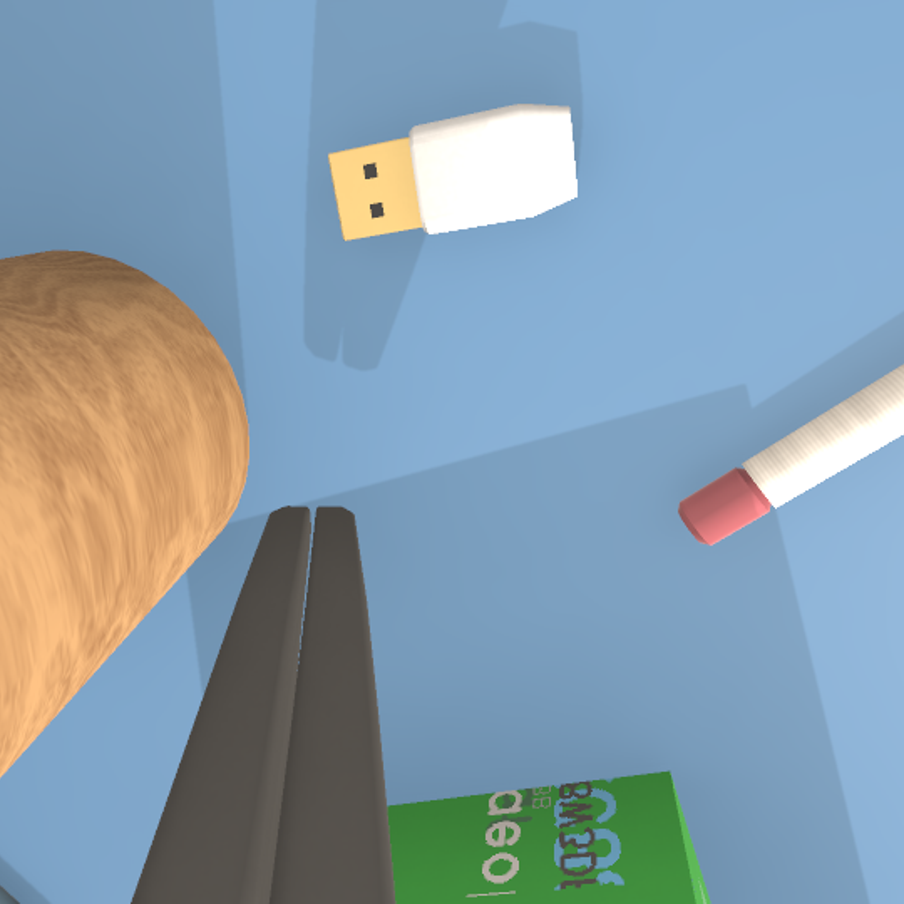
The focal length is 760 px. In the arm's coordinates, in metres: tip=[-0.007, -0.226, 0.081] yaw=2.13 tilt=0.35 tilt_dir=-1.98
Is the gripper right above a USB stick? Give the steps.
USB stick: at (457, 173)
Where the gripper would land: (343, 474)
Gap right in the image ≈ 0.019 m
Gap up in the image ≈ 0.049 m
Image right, in the arm's axes = (cos(yaw), sin(yaw)) = (cos(2.13), sin(2.13)) = (-0.531, 0.848)
Image up, in the arm's axes = (-sin(yaw), cos(yaw)) = (-0.848, -0.531)
Move = gap right × image right + gap up × image up = 0.019 × (-0.531, 0.848) + 0.049 × (-0.848, -0.531) = (-0.052, -0.010) m
Goal = tip + move = (-0.007, -0.226) + (-0.052, -0.010) = (-0.059, -0.236) m
Length of the move = √((-0.052)² + (-0.010)²) = 0.053 m
Lined up (within 0.02 m)? 0.053 ≥ 0.02, so no
